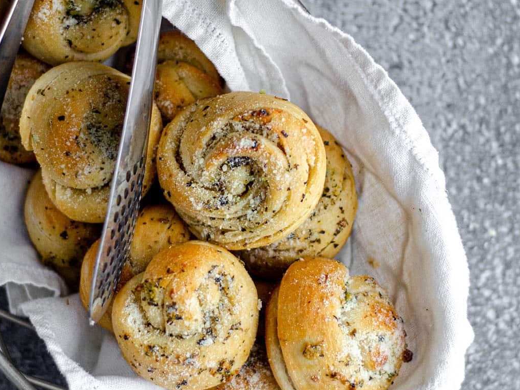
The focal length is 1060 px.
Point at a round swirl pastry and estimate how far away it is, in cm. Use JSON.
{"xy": [242, 168], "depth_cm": 39.4}
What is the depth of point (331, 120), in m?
0.447
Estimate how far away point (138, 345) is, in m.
0.402
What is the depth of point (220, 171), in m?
0.394
